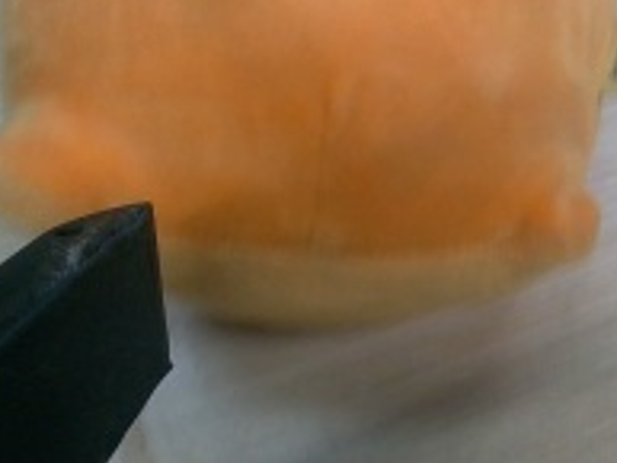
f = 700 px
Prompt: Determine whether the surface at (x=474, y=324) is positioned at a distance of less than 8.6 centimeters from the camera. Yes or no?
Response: No.

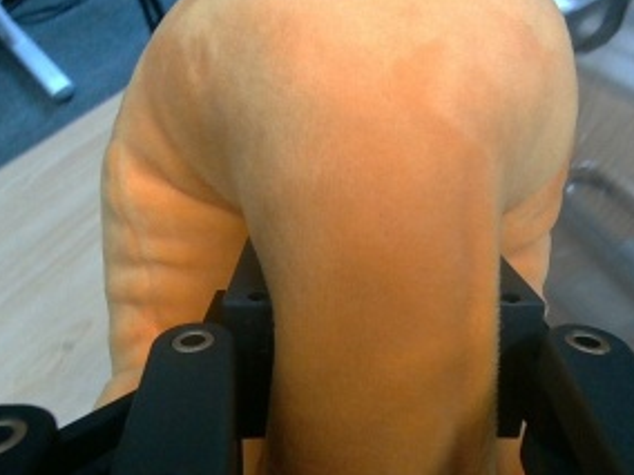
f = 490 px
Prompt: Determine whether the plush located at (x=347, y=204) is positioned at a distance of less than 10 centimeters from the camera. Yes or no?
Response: Yes.

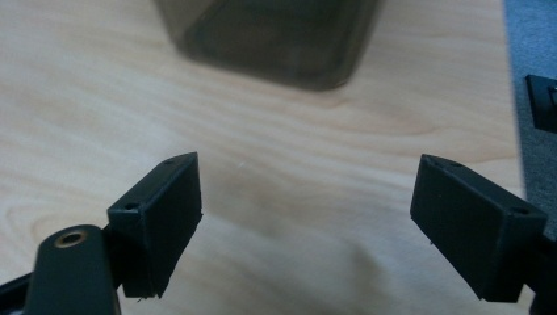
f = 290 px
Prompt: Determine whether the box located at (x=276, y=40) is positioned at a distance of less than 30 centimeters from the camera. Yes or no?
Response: Yes.

